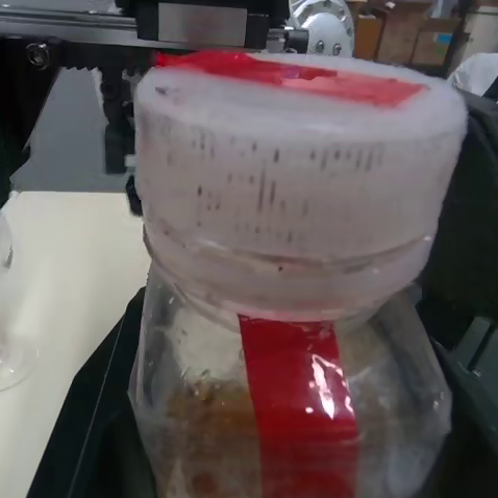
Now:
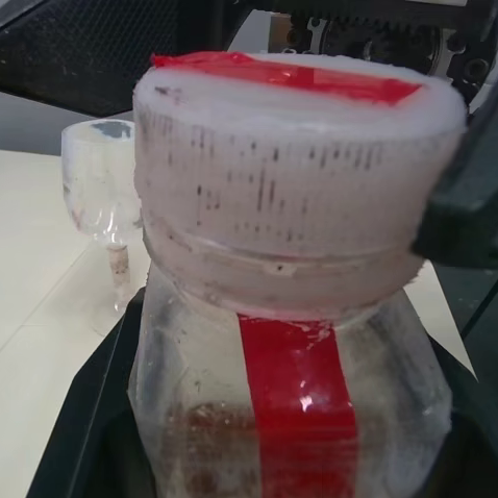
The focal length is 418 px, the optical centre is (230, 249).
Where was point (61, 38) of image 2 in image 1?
out of view
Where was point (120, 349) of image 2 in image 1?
on the gripper
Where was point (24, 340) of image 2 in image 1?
out of view
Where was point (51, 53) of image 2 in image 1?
out of view
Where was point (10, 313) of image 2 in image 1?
out of view
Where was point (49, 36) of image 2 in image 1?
out of view
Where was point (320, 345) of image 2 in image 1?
on the gripper
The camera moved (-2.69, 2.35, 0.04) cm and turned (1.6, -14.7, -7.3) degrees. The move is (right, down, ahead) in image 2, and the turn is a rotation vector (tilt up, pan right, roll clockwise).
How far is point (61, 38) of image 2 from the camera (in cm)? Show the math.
Match in image 1: out of view, so can't triangulate
Estimated depth ≈ 8.0 cm
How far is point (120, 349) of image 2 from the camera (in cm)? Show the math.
Match in image 1: it moves with the camera, so can't triangulate
Estimated depth ≈ 6.7 cm
